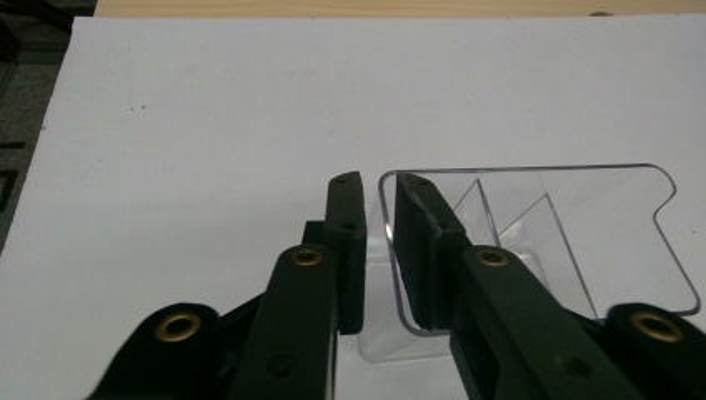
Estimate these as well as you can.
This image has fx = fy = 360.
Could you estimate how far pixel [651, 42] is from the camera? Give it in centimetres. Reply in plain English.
Pixel [651, 42] is at a depth of 37.2 cm.
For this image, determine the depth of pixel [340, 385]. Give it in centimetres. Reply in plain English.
The camera depth at pixel [340, 385] is 19.6 cm.
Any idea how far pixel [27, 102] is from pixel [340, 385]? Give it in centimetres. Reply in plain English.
Measured in 3D, the distance from pixel [27, 102] to pixel [340, 385] is 135.3 cm.
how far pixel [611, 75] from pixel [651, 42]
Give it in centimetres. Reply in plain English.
The direct distance between pixel [611, 75] and pixel [651, 42] works out to 8.4 cm.
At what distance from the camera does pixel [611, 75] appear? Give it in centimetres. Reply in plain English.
The camera's distance to pixel [611, 75] comes out to 34.0 cm.
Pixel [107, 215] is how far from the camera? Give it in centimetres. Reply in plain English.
The image puts pixel [107, 215] at a depth of 22.6 cm.
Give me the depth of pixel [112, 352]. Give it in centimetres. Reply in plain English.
The camera sees pixel [112, 352] at a depth of 19.1 cm.
